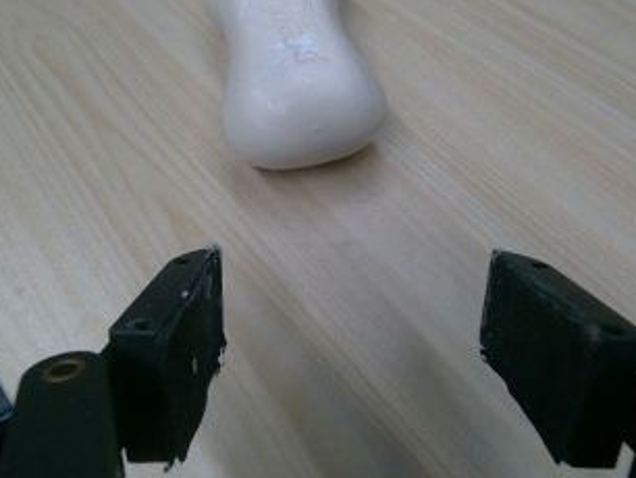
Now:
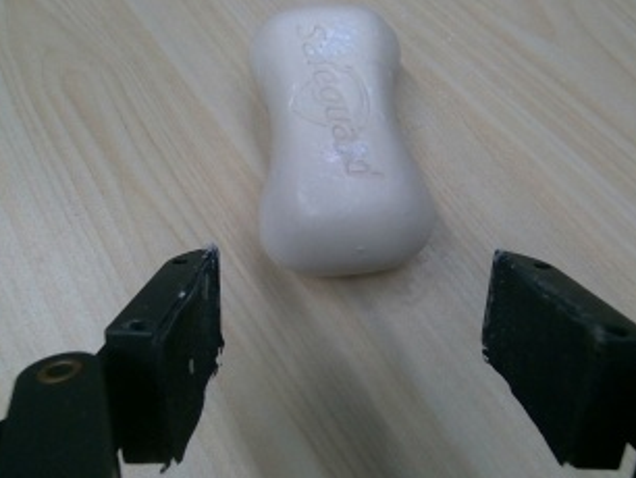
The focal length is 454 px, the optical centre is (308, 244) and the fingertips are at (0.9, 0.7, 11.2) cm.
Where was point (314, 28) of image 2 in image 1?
out of view
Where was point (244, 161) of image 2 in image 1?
[208, 90]
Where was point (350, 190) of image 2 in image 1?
[300, 72]
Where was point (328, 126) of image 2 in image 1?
[276, 27]
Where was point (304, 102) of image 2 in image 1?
[253, 12]
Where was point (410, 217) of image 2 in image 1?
[359, 93]
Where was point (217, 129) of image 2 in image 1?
[179, 67]
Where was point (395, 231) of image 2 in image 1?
[347, 107]
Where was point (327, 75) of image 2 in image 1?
out of view
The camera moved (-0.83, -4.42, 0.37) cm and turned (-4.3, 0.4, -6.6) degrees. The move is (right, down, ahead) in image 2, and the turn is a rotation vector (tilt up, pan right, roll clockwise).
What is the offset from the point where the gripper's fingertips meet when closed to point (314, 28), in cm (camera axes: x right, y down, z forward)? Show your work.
Match in image 1: out of view, so can't triangulate
Depth ≈ 14.1 cm
Right of the camera = (x − centre x) × depth ÷ focal length = (314 − 308) × 14.1 ÷ 454 = 0.2 cm
Down from the camera = (y − centre y) × depth ÷ focal length = (28 − 244) × 14.1 ÷ 454 = -6.7 cm
From the fingertips = (right, down, depth) − fingertips = (0.2, -6.7, 14.1) − (0.9, 0.7, 11.2) = (-0.7, -7.4, 2.9) cm
Between the fingers? no
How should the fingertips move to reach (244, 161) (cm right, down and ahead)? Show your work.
Match in image 1: (208, 90)
Lens distortion: small
Without the rotation = (208, 90) rotated by (4.3, -0.4, 6.6) degrees = (223, 40)
Parallax in y = 40 − 161 = -121 px
Pixels from centre = 40 − 244 = -204 px
Depth = (focal length × move down − pixels from centre × move ahead) ÷ parallax = (454 × (-4.42) − (-204) × 0.37) ÷ (-121) = (-2006.68 − (-75.48)) ÷ (-121) = -1931.2 ÷ (-121) = 16.0 cm
Right of the camera = (x − centre x) × depth ÷ focal length = (244 − 308) × 16.0 ÷ 454 = -2.3 cm
Down from the camera = (y − centre y) × depth ÷ focal length = (161 − 244) × 16.0 ÷ 454 = -2.9 cm
From the fingertips = (right, down, depth) − fingertips = (-2.3, -2.9, 16.0) − (0.9, 0.7, 11.2) = (-3.2, -3.6, 4.8) cm
Between the fingers? no
